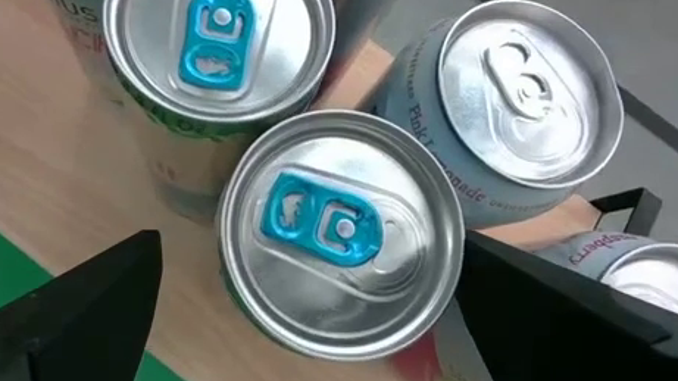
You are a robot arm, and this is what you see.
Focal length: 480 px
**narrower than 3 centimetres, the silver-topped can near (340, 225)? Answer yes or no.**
No.

